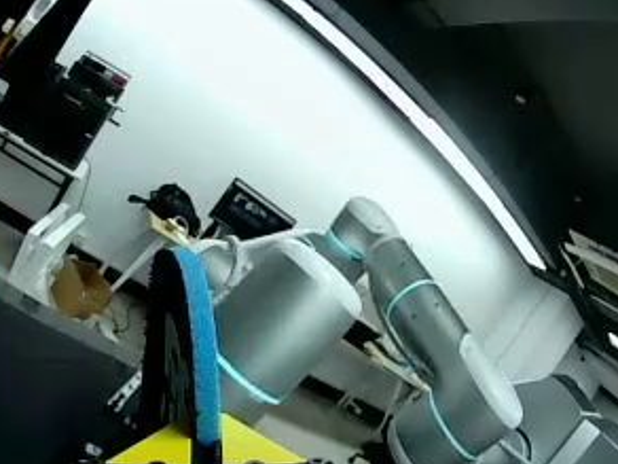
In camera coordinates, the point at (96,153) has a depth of 283 centimeters.
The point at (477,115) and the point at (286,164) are 166 centimeters apart.
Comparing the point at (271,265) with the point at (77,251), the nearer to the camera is the point at (271,265).
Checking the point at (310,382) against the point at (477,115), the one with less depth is the point at (477,115).
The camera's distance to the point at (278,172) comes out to 337 centimeters.
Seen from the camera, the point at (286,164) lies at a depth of 337 centimeters.
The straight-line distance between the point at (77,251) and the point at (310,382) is 246 centimeters.
